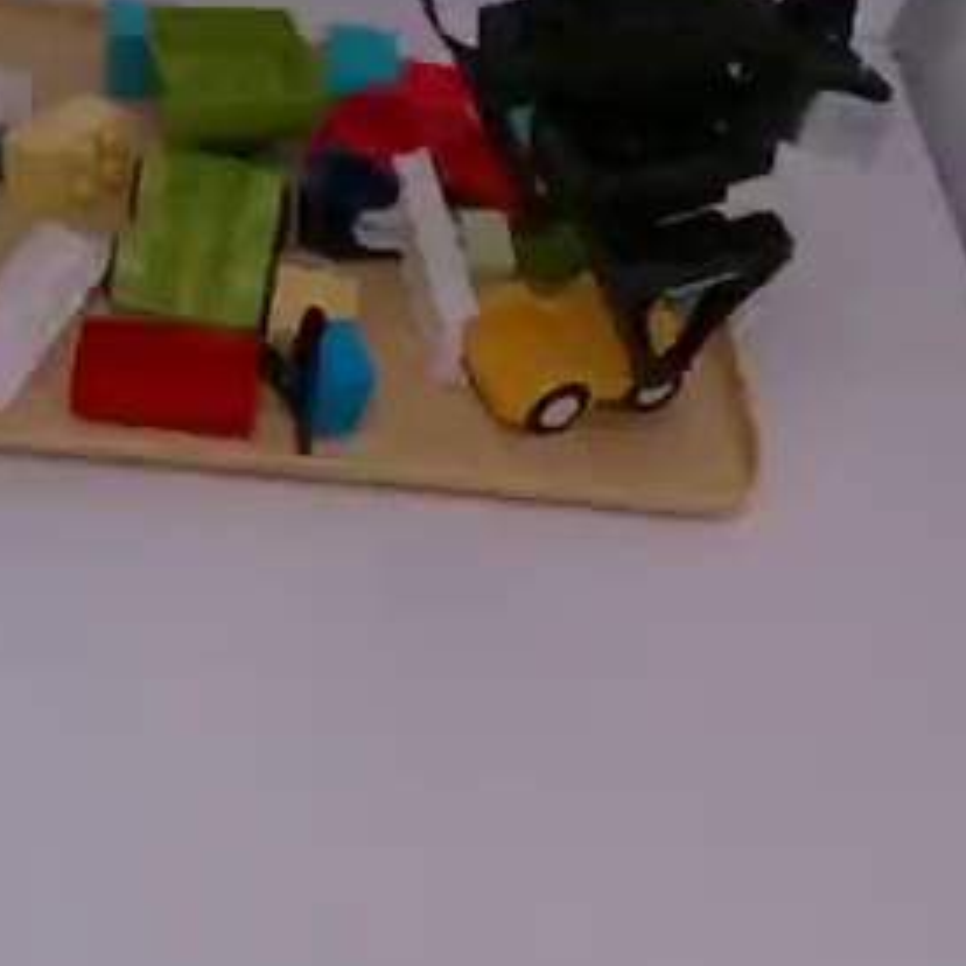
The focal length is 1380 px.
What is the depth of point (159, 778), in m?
0.433
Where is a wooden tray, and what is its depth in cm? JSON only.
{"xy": [680, 456], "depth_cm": 57.3}
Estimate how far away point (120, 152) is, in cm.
56.0
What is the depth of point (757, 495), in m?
0.578
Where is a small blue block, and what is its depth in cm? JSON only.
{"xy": [362, 54], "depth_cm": 62.4}
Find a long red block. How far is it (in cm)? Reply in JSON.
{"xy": [166, 376], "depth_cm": 49.5}
